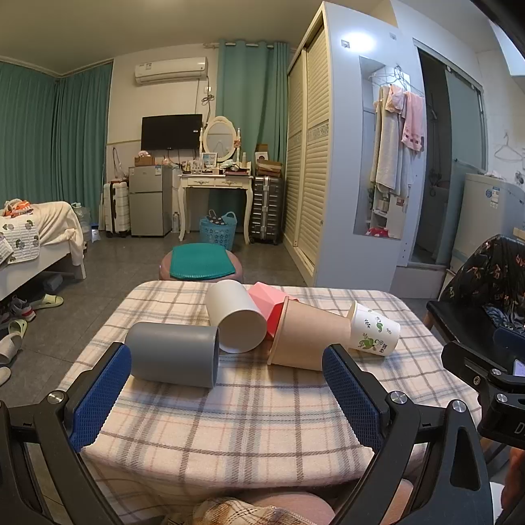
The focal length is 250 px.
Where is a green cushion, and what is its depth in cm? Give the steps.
Position in the image: (198, 261)
Endpoints: (171, 261), (230, 261)
Apparent size = 230 - 171 = 59 px
Physical size ≈ 18.5 cm
Distance from the camera = focal length * physical size / apparent size = 250 * 18.5 / 59 = 78.4 cm
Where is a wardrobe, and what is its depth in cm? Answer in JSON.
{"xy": [316, 106], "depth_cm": 145.6}
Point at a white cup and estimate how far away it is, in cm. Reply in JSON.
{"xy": [372, 332], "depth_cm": 28.9}
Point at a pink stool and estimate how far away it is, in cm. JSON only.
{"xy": [164, 268], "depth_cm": 71.6}
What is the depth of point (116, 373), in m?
0.091
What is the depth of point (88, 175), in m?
2.845
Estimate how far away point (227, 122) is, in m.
2.383
